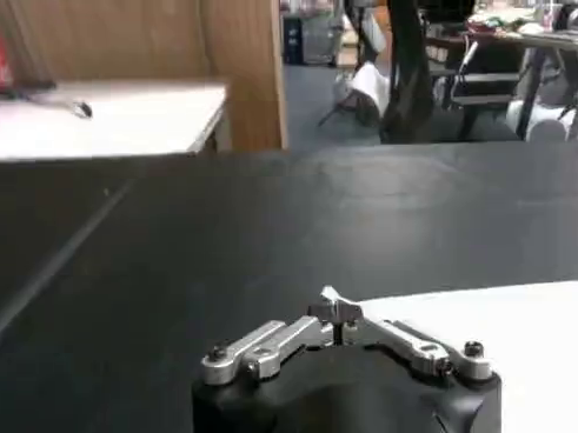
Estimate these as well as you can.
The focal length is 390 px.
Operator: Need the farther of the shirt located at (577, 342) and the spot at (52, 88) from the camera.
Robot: the spot at (52, 88)
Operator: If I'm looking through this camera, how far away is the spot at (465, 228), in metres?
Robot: 0.330 m
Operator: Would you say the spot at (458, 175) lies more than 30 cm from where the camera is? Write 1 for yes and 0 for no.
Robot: 1
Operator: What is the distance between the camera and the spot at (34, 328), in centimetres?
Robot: 26.7 cm
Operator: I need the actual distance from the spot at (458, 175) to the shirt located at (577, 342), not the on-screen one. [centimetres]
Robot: 23.9 cm
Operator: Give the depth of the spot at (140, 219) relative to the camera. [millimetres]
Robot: 387 mm
